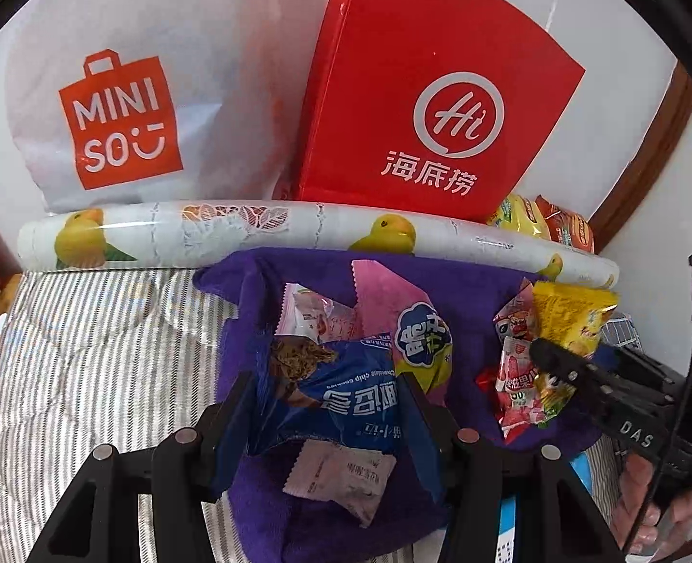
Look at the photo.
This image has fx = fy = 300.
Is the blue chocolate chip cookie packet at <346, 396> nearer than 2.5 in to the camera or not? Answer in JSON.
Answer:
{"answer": false}
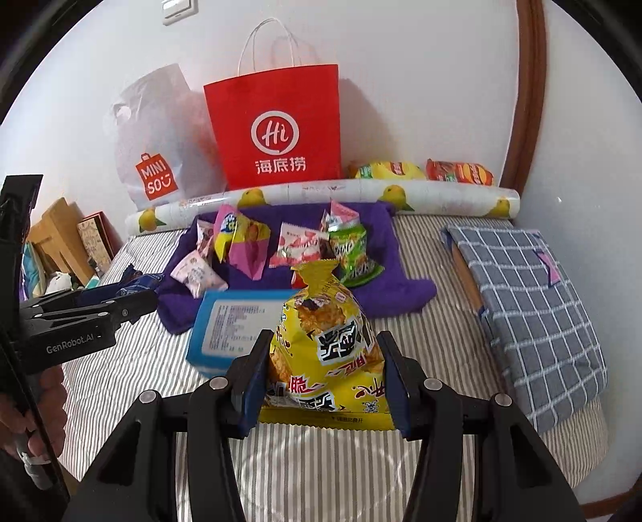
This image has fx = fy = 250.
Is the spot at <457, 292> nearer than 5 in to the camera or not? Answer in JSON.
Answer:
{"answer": false}
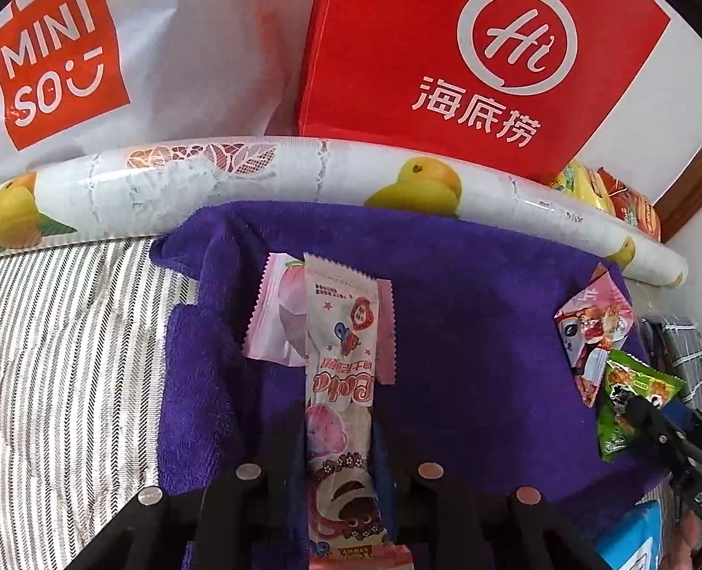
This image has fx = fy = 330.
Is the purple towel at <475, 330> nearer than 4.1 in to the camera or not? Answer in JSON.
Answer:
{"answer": false}
